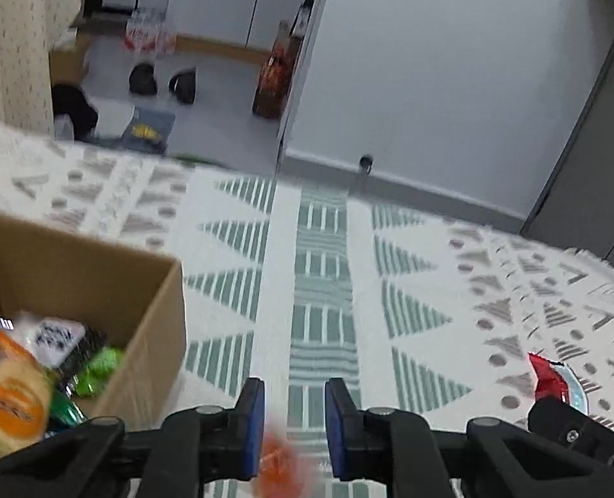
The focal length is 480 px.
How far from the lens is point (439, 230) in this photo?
1.835ft

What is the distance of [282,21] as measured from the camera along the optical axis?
210.1 cm

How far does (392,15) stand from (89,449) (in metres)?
1.39

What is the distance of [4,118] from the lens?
71.5cm

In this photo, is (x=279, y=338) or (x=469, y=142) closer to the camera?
(x=279, y=338)

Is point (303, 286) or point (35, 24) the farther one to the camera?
point (35, 24)

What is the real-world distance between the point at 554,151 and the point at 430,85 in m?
0.50

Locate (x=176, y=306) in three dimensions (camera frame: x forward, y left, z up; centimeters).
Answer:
(26.4, 7.4, -3.2)

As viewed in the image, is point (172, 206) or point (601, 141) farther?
point (601, 141)

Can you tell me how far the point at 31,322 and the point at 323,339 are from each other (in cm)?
22.3

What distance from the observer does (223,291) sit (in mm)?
398

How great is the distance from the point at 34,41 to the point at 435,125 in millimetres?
1155

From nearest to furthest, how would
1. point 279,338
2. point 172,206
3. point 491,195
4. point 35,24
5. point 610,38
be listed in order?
point 279,338 → point 172,206 → point 35,24 → point 610,38 → point 491,195

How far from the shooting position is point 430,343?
0.40m

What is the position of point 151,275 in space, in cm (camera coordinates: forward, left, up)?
(26.8, 9.0, -1.5)

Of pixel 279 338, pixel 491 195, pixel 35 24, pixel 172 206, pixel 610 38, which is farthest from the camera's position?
pixel 491 195

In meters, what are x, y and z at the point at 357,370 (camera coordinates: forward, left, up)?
(0.360, -0.039, -0.094)

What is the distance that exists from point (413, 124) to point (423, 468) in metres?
1.46

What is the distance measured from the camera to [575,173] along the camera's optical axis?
1.38m

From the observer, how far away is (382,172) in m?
1.55

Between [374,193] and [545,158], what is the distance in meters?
0.61

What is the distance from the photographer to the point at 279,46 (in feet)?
6.20

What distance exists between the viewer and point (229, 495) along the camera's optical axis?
0.25 m
